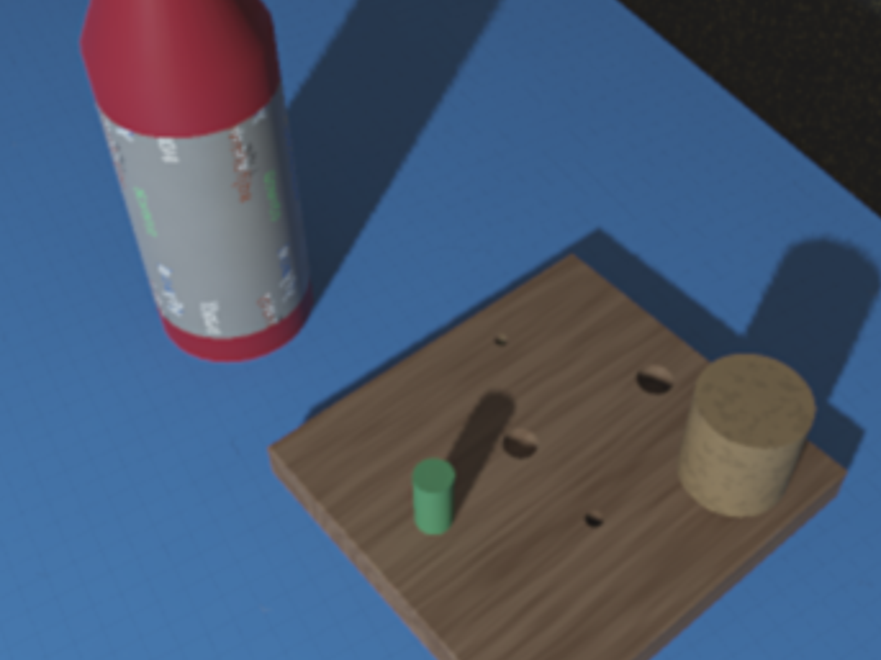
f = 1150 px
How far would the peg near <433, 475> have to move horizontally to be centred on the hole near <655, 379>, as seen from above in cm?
10
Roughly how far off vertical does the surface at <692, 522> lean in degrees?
90
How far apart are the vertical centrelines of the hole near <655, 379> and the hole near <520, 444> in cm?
6
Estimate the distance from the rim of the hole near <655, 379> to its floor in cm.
1
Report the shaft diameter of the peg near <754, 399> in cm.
4
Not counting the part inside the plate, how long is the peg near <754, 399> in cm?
4
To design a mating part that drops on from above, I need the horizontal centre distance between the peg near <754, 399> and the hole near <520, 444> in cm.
7
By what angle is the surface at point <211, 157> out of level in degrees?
90
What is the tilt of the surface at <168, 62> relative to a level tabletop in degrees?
65
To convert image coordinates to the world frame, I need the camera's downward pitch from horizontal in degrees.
49
